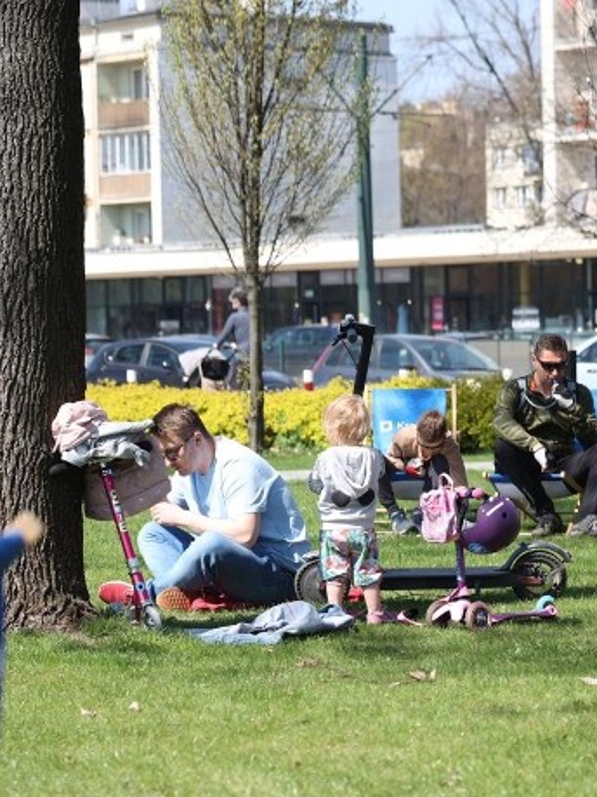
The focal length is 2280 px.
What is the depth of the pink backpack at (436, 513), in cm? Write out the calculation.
Edges: (443, 475), (446, 543)
Actual size ≈ 31.1 cm
Size in the image = √((446 − 443)² + (543 − 475)²) = 68 px
Depth = focal length × actual size / size in the image = 2280 × 31.1 / 68 = 1042.8 cm
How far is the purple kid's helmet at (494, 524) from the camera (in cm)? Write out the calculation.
Edges: (462, 527), (520, 527)
Actual size ≈ 28.4 cm
Size in the image = 520 − 462 = 58 px
Depth = focal length × actual size / size in the image = 2280 × 28.4 / 58 = 1116.4 cm
